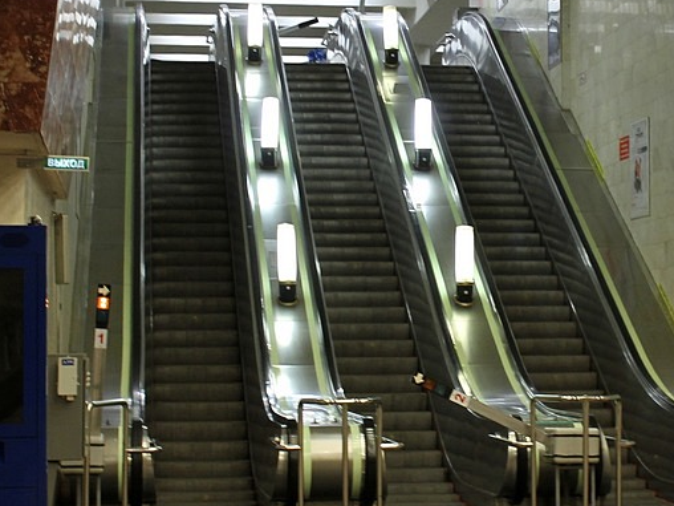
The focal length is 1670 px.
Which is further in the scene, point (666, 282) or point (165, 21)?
point (165, 21)

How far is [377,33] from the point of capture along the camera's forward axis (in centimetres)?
2123

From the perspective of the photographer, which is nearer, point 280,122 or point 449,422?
point 449,422

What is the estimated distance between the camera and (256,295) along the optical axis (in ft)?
48.1

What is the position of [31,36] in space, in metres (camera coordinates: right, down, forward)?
(-1.57, -1.12, 8.73)

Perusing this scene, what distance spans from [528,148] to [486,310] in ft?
13.4

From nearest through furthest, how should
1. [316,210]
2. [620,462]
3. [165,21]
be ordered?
[620,462] → [316,210] → [165,21]

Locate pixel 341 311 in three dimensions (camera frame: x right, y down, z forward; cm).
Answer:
(5, 53, 1530)

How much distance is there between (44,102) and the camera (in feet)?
28.6

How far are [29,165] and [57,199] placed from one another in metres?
2.48

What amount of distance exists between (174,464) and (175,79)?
780cm

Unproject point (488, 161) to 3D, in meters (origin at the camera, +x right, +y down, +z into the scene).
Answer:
(1.67, -1.01, 18.25)

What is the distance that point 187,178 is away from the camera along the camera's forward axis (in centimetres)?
1765

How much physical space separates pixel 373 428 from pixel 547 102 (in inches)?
312

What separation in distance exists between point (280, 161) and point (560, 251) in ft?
10.2

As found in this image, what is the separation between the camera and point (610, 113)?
682 inches

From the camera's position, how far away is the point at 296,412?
479 inches

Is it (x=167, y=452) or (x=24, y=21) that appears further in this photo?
(x=167, y=452)

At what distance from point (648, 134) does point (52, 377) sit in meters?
7.44

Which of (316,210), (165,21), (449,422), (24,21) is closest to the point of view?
(24,21)

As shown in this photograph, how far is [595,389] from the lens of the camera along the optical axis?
14.4 metres

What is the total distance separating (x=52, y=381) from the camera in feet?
34.6

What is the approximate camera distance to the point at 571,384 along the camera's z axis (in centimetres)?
1452
